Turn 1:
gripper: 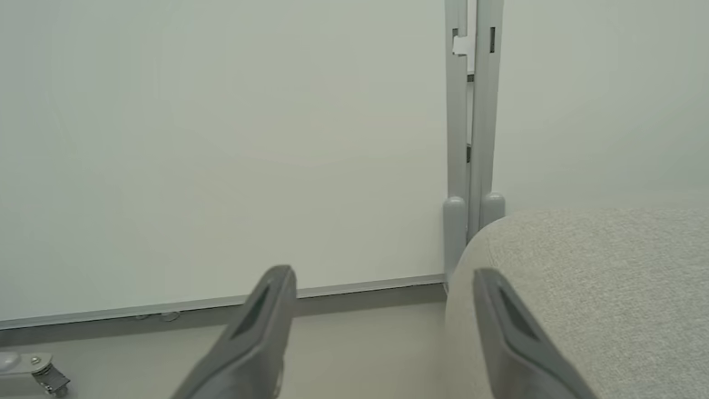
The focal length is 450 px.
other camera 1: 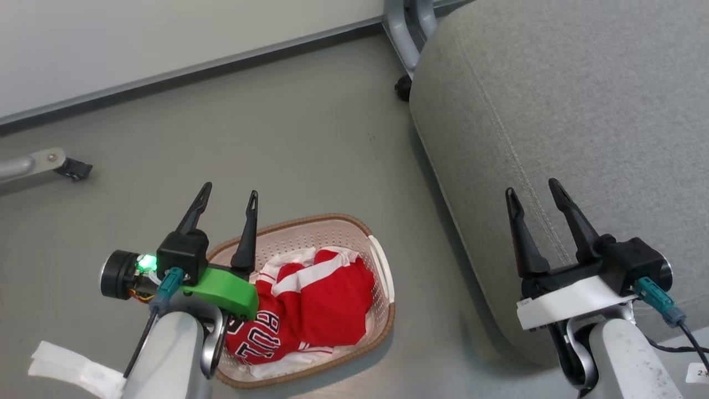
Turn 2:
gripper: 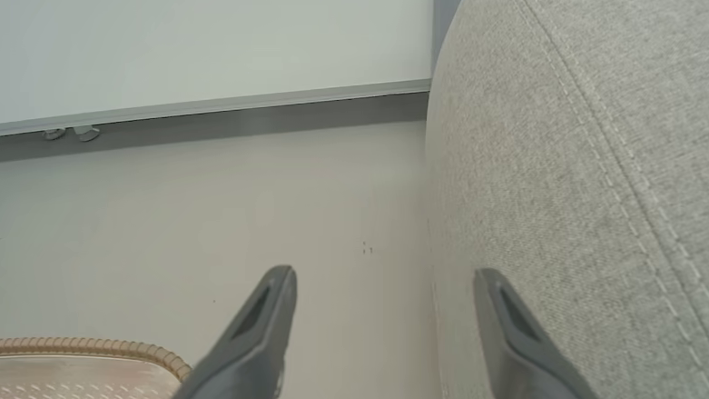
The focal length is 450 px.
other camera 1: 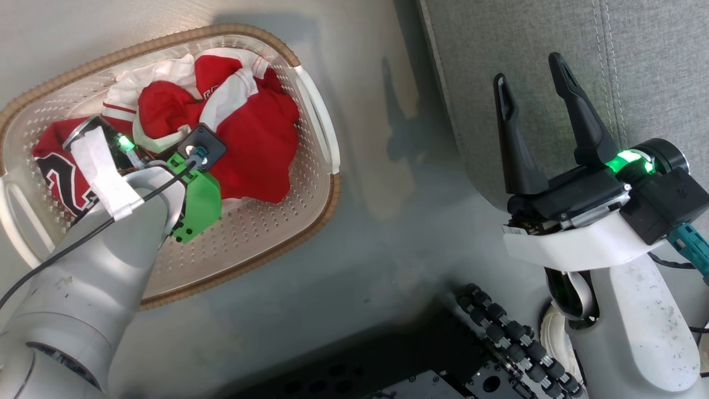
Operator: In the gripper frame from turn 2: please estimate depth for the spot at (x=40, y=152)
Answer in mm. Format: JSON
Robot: {"estimate_mm": 757}
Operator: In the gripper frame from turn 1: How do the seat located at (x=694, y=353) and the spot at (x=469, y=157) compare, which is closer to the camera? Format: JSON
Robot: {"estimate": "seat located at (x=694, y=353)"}
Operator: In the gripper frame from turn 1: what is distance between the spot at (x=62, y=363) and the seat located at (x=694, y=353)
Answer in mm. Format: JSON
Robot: {"estimate_mm": 992}
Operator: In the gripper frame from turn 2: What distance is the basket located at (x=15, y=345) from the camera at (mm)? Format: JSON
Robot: {"estimate_mm": 315}
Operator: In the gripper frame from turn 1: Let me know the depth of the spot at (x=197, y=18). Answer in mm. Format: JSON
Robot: {"estimate_mm": 655}
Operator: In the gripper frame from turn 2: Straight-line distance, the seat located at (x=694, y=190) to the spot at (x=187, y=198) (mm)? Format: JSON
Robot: {"estimate_mm": 616}
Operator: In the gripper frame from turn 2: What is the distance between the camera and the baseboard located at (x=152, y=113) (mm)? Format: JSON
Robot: {"estimate_mm": 691}
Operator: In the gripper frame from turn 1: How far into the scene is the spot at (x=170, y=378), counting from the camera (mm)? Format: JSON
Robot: {"estimate_mm": 766}
